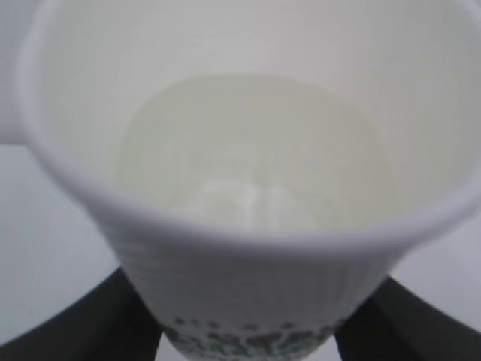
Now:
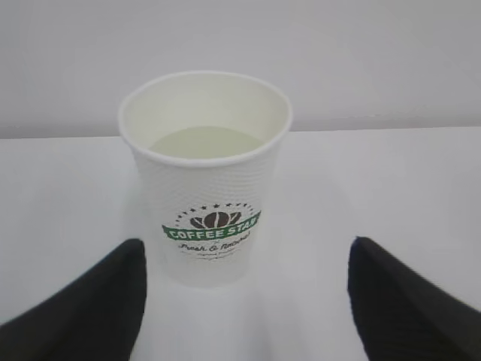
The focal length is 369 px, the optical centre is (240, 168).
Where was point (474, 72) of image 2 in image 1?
out of view
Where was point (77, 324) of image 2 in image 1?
on the gripper
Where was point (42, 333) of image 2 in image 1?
on the gripper
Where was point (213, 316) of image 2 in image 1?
out of view
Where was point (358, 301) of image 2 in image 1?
on the gripper
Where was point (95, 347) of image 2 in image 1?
on the gripper
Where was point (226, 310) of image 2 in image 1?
out of view
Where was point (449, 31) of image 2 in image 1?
out of view
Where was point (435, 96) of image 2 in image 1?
out of view
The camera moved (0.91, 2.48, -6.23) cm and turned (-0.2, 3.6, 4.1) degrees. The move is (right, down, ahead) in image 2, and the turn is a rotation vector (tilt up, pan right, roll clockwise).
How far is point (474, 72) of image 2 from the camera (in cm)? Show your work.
Same point in image 1: out of view, so can't triangulate
Depth ≈ 39.1 cm
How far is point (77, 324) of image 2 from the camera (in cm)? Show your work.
Same point in image 1: it moves with the camera, so can't triangulate
Depth ≈ 7.3 cm
